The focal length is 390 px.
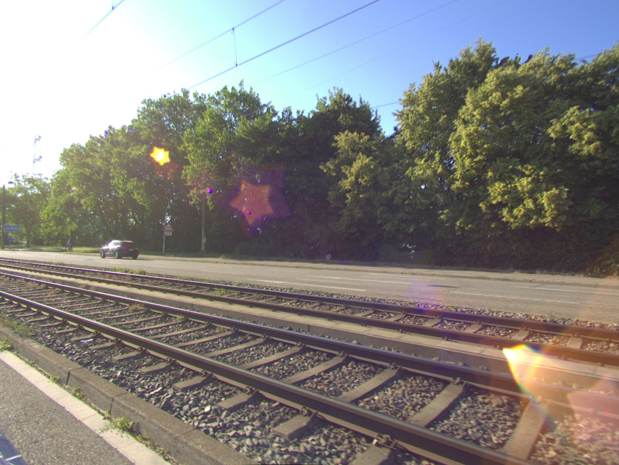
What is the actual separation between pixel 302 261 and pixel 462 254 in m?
11.9

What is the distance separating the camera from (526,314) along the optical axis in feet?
27.4

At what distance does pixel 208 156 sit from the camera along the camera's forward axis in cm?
3278

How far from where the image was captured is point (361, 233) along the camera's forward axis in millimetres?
24923

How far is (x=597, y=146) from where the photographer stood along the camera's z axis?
16.7m

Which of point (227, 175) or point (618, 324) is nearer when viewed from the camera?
point (618, 324)

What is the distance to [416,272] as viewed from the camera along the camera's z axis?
2059cm

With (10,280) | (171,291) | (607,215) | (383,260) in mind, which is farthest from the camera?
(383,260)

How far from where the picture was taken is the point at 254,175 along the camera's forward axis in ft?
96.6

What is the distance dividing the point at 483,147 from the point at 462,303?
53.5 feet

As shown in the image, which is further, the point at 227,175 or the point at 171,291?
the point at 227,175

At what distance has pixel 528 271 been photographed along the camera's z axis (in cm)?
1939

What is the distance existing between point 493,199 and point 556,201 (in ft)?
9.01

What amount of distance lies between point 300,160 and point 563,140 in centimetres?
1669

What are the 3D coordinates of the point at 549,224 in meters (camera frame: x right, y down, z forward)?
(10.05, -0.31, 16.82)

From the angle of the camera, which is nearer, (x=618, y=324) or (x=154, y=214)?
(x=618, y=324)

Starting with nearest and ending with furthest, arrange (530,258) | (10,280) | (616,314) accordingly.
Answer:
(616,314)
(10,280)
(530,258)

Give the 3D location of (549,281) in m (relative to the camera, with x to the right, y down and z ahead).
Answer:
(9.54, 1.91, 15.93)

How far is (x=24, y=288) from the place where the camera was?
37.8 ft

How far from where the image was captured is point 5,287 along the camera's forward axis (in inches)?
491

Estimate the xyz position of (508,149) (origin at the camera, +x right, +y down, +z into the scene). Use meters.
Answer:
(9.82, -3.98, 19.69)

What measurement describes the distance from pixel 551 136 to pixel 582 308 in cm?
1274

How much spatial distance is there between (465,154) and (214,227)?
22.5 m
